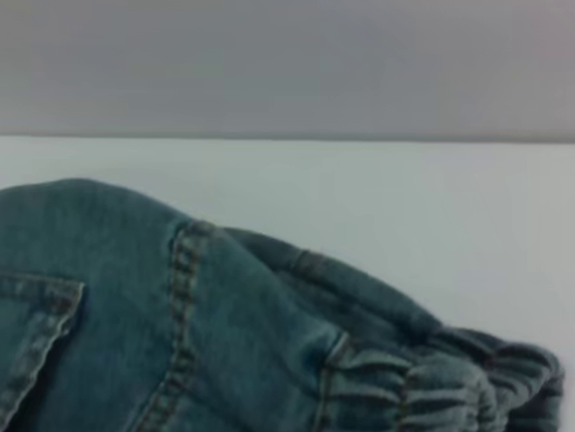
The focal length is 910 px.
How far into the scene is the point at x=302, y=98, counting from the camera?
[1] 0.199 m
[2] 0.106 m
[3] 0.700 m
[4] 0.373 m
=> 4
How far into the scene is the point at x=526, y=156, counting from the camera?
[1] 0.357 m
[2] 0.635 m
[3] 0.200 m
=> 1
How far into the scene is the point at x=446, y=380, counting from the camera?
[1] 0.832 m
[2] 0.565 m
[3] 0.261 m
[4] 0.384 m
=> 3
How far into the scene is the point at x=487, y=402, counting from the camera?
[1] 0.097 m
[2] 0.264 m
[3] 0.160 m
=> 2
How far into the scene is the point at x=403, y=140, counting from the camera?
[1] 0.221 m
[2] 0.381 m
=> 2
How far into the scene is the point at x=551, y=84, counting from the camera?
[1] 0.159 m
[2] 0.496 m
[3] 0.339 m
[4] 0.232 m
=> 3
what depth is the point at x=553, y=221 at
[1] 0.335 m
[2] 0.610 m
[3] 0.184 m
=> 1
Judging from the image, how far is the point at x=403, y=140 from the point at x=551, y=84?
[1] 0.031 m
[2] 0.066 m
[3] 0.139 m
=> 2
